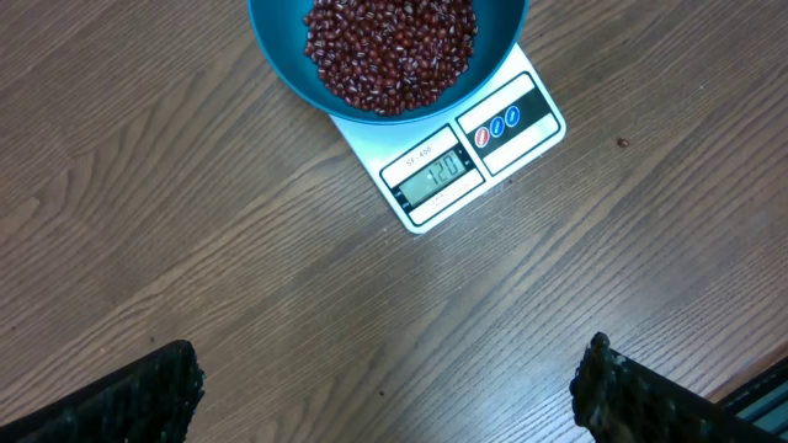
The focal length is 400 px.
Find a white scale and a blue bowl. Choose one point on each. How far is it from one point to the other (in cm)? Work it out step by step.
White scale: at (436, 160), depth ~ 32.1 cm
Blue bowl: at (505, 17), depth ~ 25.9 cm
Offset in the image plane ~ 9.2 cm
Depth offset = 32.1 - 25.9 = 6.2 cm
Distance = sqrt(offset in the image plane**2 + depth offset**2) = sqrt(9.2**2 + 6.2**2) = 11.1 cm
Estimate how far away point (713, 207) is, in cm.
33.2
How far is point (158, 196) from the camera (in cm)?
34.8
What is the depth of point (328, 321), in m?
0.348
